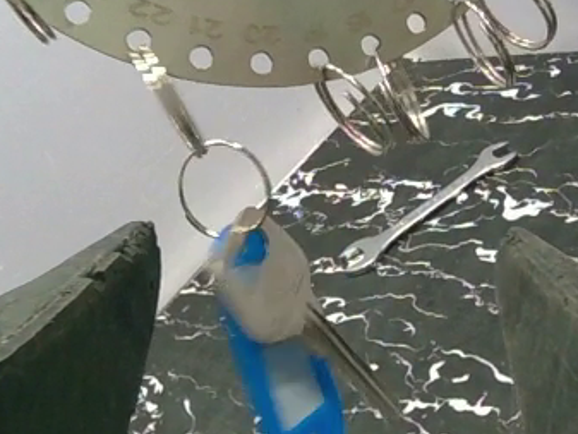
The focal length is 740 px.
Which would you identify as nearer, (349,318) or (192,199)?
(349,318)

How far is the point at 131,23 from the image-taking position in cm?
13.1

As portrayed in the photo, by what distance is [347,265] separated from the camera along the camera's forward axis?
24.68 inches

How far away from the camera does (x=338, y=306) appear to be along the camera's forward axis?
0.591 meters

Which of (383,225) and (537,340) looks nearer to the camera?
(537,340)

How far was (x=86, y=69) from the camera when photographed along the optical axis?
67.2 centimetres

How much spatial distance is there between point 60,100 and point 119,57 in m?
0.562

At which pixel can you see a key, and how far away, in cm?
[263, 283], 14.2 cm

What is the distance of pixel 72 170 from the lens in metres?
0.674

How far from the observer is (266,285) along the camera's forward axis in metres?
0.142

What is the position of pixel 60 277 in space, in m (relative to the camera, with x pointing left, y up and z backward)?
(0.034, -0.009, -0.115)

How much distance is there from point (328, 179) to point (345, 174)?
0.019 meters

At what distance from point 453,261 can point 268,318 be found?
0.444 m

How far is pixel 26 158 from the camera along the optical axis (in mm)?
648

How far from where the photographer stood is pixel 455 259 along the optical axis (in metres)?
0.568

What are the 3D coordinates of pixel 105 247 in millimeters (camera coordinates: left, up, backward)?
(31, -5, -130)

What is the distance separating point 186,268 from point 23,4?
0.631m

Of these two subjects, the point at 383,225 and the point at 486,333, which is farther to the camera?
the point at 383,225
